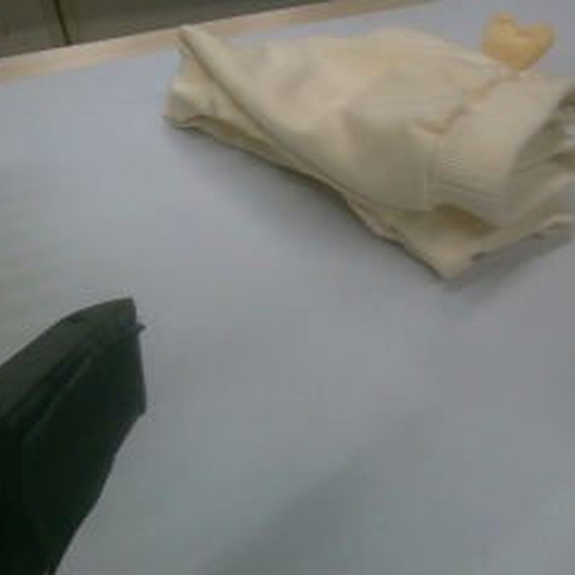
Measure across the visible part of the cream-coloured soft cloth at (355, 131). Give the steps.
Actual span ≈ 20.0 cm
Endpoints: (176, 78), (562, 193)
Span in pixels = sqrt((562 - 176)^2 + (193 - 78)^2) = 403 px
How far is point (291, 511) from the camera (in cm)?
14.5
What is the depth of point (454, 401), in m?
0.17
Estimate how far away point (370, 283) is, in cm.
21.2
